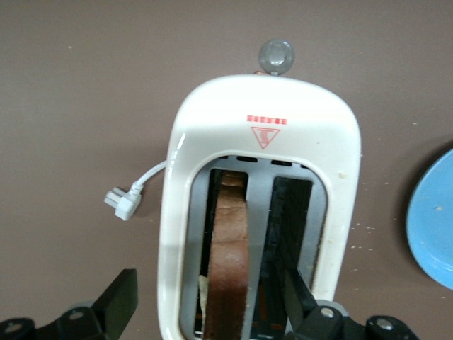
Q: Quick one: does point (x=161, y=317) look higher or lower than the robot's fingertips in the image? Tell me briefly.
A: Point (x=161, y=317) is lower in the image.
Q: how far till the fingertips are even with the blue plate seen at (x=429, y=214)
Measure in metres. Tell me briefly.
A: 0.165 m or so.
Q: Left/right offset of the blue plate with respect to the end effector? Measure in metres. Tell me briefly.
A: From here, 0.253 m to the right.
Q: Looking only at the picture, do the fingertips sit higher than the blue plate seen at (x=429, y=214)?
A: No.
